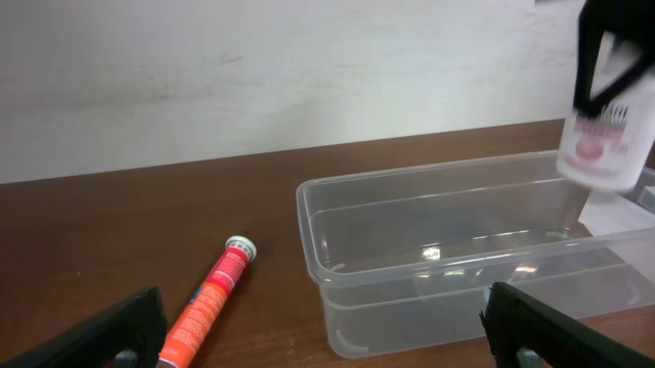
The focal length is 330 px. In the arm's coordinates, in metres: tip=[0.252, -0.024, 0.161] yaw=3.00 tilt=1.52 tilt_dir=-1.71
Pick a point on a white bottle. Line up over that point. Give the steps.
White bottle: pixel (606, 143)
Spot straight below the gripper: below the picture
Offset right in the picture ≈ 0.233 m
Offset up in the picture ≈ 0.195 m
Picture right, in the arm's axes = (cos(yaw), sin(yaw)) = (cos(3.00), sin(3.00)) = (-0.990, 0.141)
Picture up, in the arm's axes = (-sin(yaw), cos(yaw)) = (-0.141, -0.990)
Move = offset right × picture right + offset up × picture up = 0.233 × (-0.990, 0.141) + 0.195 × (-0.141, -0.990) = (-0.258, -0.160) m
Target = tip + move = (0.252, -0.024) + (-0.258, -0.160) = (-0.006, -0.184) m
Distance to move = √((-0.258)² + (-0.160)²) = 0.304 m
Lined up before the move (within 0.02 m)? 0.304 ≥ 0.02, so no
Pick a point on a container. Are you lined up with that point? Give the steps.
Container: pixel (426, 231)
Spot straight below the gripper: below the picture
Offset right in the picture ≈ 0.098 m
Offset up in the picture ≈ 0.225 m
Picture right, in the arm's axes = (cos(yaw), sin(yaw)) = (cos(3.00), sin(3.00)) = (-0.990, 0.141)
Picture up, in the arm's axes = (-sin(yaw), cos(yaw)) = (-0.141, -0.990)
Move = offset right × picture right + offset up × picture up = 0.098 × (-0.990, 0.141) + 0.225 × (-0.141, -0.990) = (-0.129, -0.209) m
Target = tip + move = (0.252, -0.024) + (-0.129, -0.209) = (0.123, -0.233) m
Distance to move = √((-0.129)² + (-0.209)²) = 0.246 m
Lined up (within 0.02 m)? 0.246 ≥ 0.02, so no
